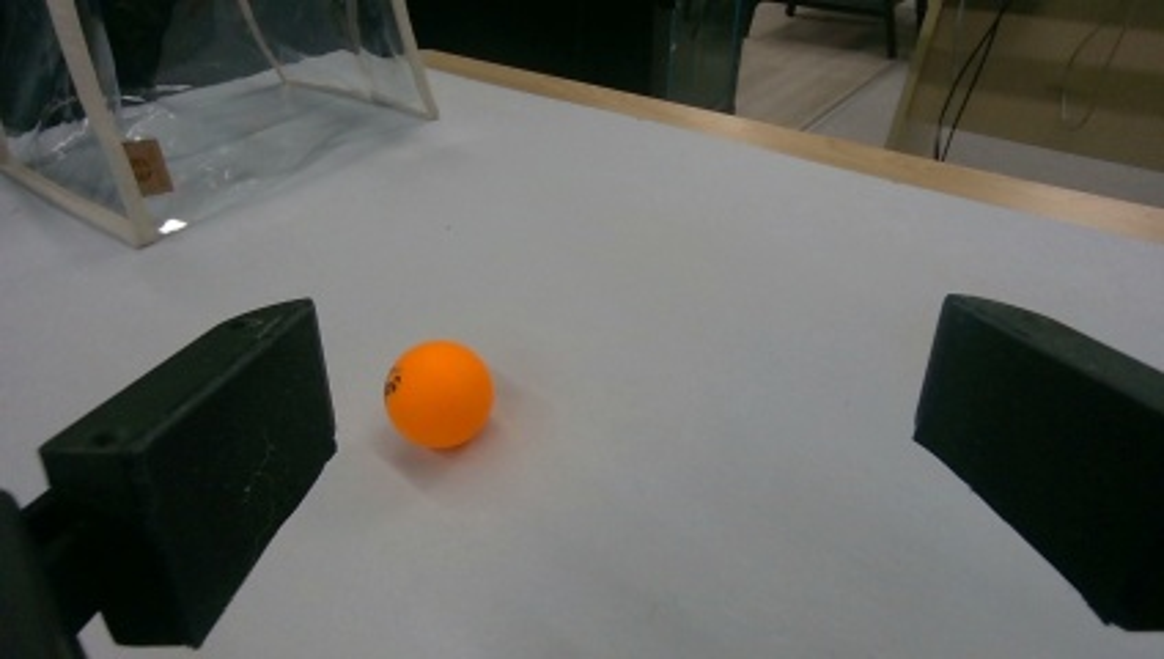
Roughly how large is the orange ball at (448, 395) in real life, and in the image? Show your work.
Actual span ≈ 3.8 cm
Edge pixels: (385, 395), (492, 395)
Apparent span = 492 - 385 = 107 px
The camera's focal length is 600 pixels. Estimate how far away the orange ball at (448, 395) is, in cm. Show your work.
Depth = focal length * actual span / apparent span = 600 * 3.8 / 107 = 21.3 cm
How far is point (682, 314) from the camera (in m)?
0.292
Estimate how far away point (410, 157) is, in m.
0.443
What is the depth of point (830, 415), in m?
0.239
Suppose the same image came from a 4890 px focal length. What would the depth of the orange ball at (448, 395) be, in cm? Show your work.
Depth = focal length * actual span / apparent span = 4890 * 3.8 / 107 = 173.7 cm
